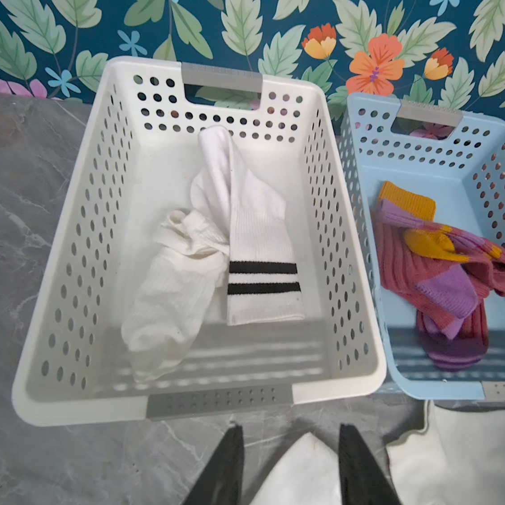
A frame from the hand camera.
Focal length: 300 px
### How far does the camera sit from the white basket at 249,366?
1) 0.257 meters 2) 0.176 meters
1

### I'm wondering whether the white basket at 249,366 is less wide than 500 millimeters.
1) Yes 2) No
1

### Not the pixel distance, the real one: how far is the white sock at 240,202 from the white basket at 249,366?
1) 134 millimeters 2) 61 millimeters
1

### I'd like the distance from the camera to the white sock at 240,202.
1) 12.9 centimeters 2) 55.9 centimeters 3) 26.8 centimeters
3

